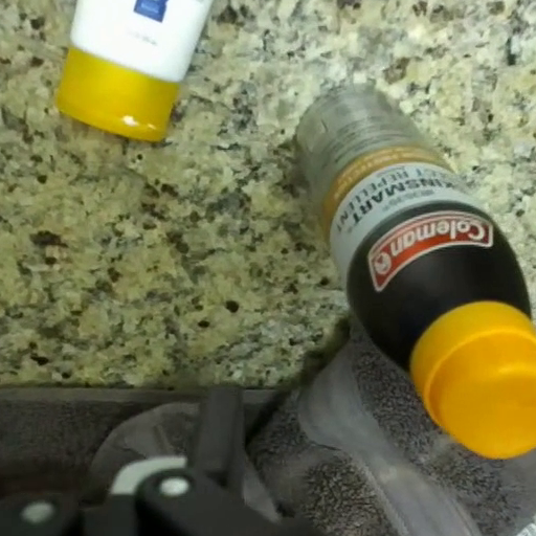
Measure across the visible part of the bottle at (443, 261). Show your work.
Physical size ≈ 4.5 cm
Edges: (360, 320), (495, 225)
Size in the image = sqrt((495 - 360)^2 + (320 - 225)^2) = 165 px
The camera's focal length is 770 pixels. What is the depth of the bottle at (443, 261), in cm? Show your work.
Distance = focal length * physical size / size in the image = 770 * 4.5 / 165 = 21.0 cm
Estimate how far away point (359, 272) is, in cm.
21.7
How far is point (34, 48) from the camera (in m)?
0.299
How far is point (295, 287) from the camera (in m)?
0.372
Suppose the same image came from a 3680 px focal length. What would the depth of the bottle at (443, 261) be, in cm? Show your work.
Distance = focal length * physical size / size in the image = 3680 * 4.5 / 165 = 100.4 cm
